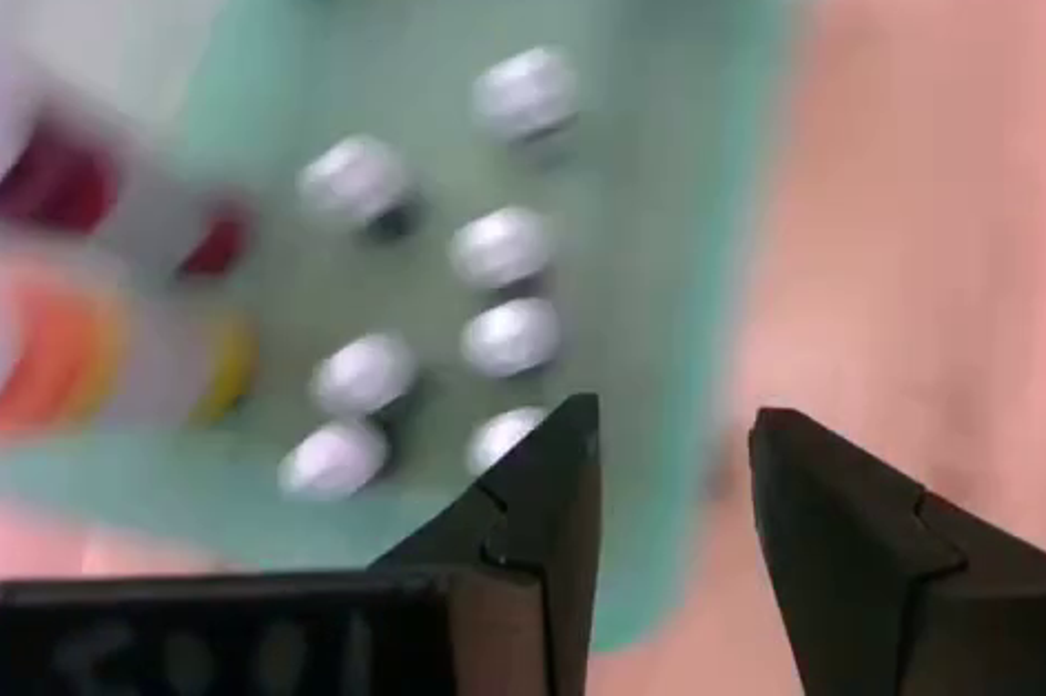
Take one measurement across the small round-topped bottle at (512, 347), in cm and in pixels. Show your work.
True size ≈ 1.9 cm
Opposite edges: (500, 305), (520, 371)
Size in the image = √((520 - 500)² + (371 - 305)²) = 69 px
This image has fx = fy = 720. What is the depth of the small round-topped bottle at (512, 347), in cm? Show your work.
Depth = focal length × true size / size in the image = 720 × 1.9 / 69 = 19.8 cm
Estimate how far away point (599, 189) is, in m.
0.217
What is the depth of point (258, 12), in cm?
22.4
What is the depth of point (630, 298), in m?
0.213
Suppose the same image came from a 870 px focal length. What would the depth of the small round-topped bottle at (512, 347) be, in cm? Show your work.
Depth = focal length × true size / size in the image = 870 × 1.9 / 69 = 24.0 cm
